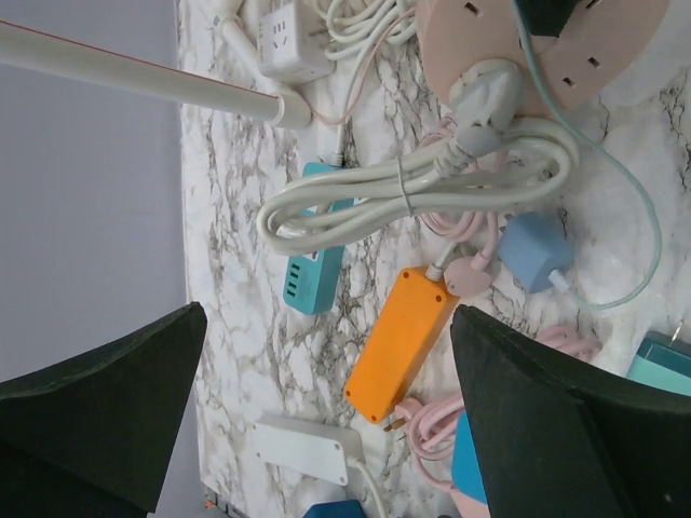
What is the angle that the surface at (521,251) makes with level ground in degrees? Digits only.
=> 11
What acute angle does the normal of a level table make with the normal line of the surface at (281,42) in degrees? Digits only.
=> 1
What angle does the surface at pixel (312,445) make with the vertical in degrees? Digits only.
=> 90
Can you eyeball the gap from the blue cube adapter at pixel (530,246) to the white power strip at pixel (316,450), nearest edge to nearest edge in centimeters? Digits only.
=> 25.5
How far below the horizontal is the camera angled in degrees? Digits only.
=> 50
